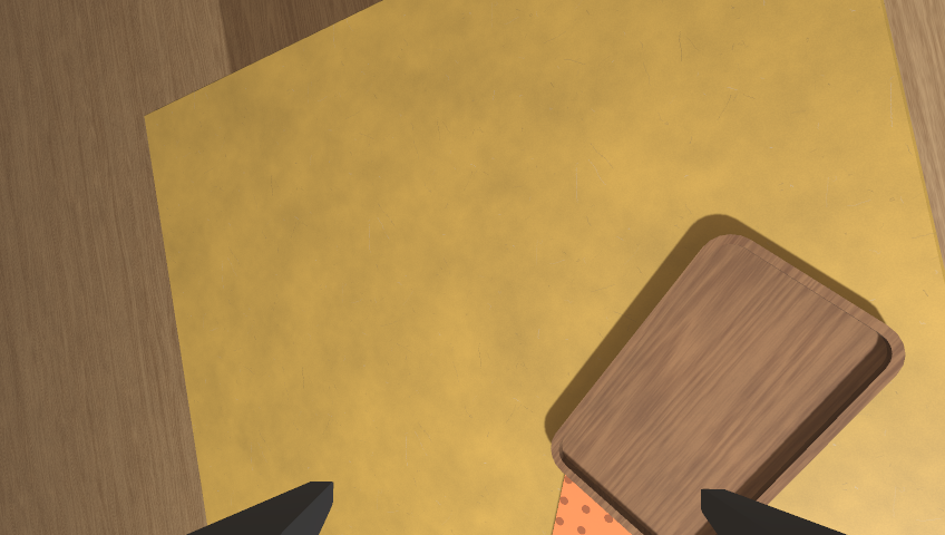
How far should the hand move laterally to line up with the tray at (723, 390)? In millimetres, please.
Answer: 150 to the right
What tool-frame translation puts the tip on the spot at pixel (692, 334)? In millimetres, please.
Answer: 133 to the right, then 4 up, then 226 forward
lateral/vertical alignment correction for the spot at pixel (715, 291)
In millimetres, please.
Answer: 145 to the right, then 33 up
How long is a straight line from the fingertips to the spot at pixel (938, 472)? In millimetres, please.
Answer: 316
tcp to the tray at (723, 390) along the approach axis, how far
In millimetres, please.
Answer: 220
